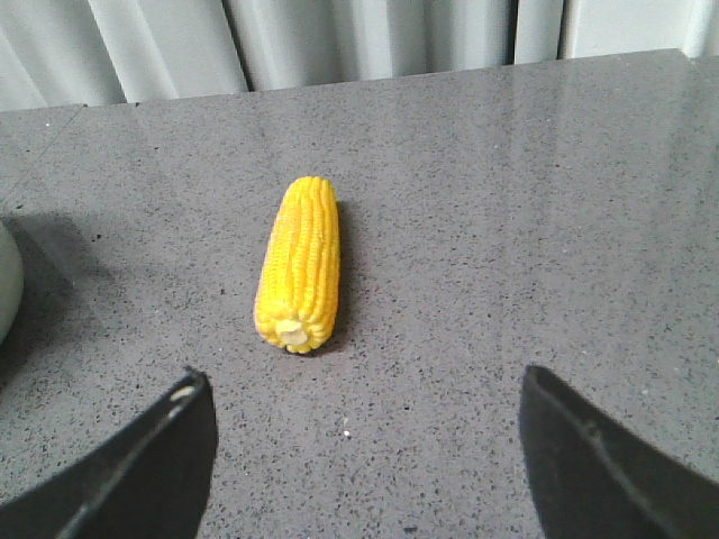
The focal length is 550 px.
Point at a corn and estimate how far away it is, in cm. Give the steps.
Position in the image: (298, 291)
Endpoints: (265, 257), (338, 270)
Apparent size = √((338 - 265)² + (270 - 257)²) = 74 px
Real size ≈ 4.9 cm
Distance = focal length × real size / apparent size = 550 × 4.9 / 74 = 36.4 cm
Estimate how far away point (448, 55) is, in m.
0.650
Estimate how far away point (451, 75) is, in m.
0.623
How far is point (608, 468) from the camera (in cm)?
7.5
